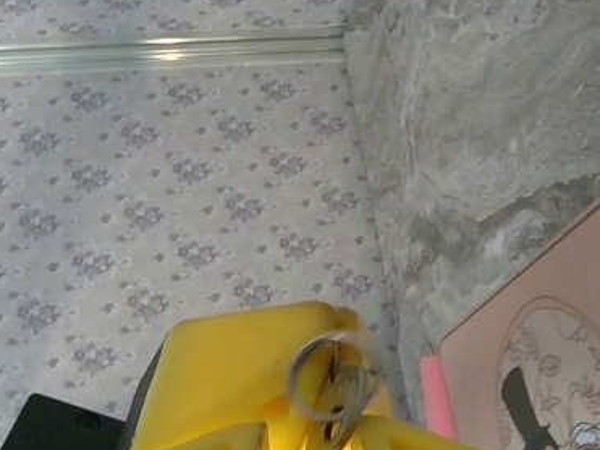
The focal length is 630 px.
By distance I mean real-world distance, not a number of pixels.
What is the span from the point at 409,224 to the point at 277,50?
36.5cm

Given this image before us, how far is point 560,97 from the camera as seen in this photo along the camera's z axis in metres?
0.37

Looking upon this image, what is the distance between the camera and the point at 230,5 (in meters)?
0.81

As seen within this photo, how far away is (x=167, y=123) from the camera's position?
32.85 inches

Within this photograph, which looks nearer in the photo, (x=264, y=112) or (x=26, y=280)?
(x=26, y=280)

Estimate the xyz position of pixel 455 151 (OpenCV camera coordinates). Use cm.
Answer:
(12.9, -6.1, 52.4)

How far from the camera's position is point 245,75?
0.87 meters

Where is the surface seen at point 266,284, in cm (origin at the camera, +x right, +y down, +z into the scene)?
(-4.2, 7.2, 77.9)

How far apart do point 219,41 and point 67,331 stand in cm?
42.7

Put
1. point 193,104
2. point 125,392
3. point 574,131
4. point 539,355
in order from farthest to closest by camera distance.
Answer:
point 193,104 > point 125,392 > point 574,131 > point 539,355

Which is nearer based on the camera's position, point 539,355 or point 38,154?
point 539,355

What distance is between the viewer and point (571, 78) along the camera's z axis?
1.166ft

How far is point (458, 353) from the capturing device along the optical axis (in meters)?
0.34

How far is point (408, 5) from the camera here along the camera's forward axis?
1.960 feet

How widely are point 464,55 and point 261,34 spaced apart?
0.44m

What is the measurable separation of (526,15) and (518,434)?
0.843 feet

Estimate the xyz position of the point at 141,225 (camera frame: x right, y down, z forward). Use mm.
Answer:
(-197, 1, 786)

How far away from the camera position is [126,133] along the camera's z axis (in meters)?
0.82

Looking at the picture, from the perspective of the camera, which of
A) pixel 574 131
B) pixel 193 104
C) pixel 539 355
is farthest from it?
pixel 193 104

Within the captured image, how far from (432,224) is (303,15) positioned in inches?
15.75

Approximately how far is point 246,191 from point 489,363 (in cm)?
54.7

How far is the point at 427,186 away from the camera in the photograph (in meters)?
0.59

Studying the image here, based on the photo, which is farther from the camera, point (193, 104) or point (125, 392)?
point (193, 104)
